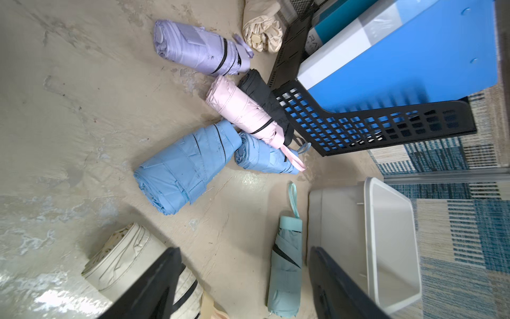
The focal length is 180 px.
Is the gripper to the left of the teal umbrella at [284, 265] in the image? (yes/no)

Yes.

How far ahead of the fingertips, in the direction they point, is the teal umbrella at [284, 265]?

Approx. 14.5 centimeters.

